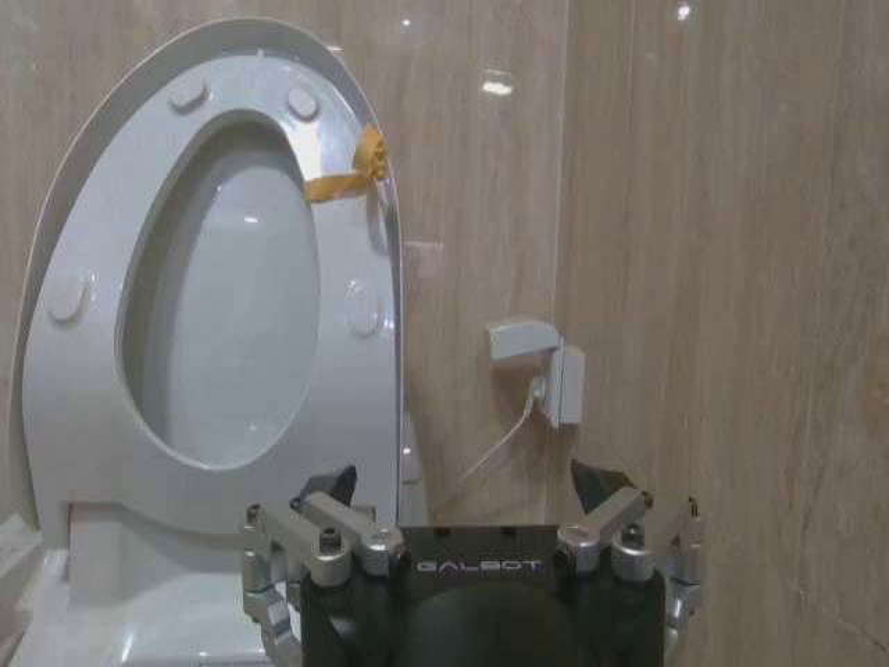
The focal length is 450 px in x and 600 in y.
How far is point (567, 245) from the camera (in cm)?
76.4
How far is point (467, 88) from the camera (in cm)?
73.9
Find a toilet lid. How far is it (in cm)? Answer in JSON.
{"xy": [214, 348], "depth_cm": 50.0}
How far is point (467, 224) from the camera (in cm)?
77.4
